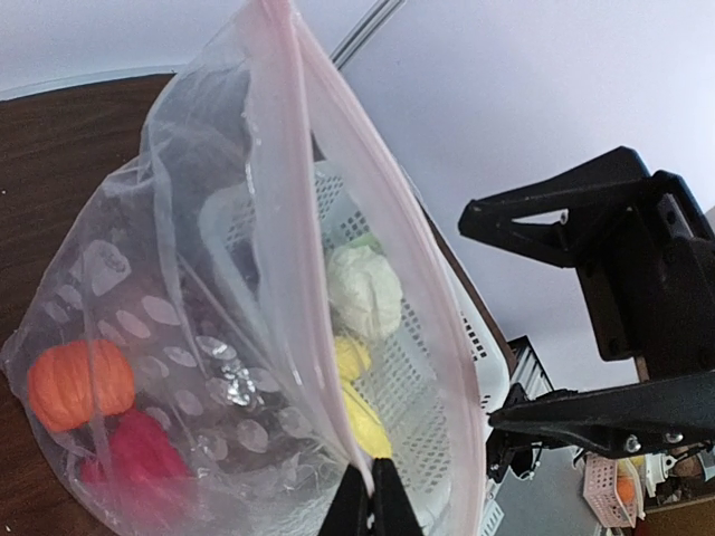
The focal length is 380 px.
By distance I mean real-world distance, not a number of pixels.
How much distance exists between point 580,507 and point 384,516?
87.0 cm

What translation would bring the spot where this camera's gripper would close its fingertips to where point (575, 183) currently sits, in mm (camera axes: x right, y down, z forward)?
(77, -89, 30)

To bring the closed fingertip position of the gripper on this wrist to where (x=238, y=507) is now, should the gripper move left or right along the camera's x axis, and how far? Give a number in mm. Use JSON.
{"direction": "left", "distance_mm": 96}

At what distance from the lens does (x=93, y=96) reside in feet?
1.13

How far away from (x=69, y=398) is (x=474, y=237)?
274mm

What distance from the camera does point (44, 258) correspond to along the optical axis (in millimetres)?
258

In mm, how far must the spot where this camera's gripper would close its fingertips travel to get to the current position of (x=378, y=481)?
17

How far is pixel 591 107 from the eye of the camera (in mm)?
494

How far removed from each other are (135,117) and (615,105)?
698mm

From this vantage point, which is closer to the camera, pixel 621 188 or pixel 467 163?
pixel 621 188

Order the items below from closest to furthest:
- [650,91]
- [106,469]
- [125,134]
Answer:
[106,469], [125,134], [650,91]

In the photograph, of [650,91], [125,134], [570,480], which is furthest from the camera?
[570,480]

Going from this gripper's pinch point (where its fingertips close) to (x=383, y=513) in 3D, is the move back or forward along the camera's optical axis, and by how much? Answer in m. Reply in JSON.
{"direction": "back", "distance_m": 0.028}

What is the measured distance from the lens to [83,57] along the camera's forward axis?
1.068ft

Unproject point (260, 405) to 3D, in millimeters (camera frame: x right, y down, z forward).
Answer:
(-77, 92, 255)

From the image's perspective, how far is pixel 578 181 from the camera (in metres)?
0.12

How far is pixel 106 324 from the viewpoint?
24.6 cm

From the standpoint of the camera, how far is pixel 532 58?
1.691 feet

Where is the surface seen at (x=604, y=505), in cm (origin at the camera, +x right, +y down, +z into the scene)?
(53.8, 51.0, 62.6)

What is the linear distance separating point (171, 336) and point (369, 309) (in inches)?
7.78

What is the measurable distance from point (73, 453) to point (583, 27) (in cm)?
82.5

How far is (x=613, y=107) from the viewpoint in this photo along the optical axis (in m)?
0.47

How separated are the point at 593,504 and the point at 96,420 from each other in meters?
0.93

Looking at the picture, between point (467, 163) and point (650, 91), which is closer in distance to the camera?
point (650, 91)

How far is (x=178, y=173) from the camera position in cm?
26.3

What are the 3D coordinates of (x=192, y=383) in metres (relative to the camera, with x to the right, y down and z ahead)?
(-0.132, 0.079, 0.257)

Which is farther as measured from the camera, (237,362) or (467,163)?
(467,163)
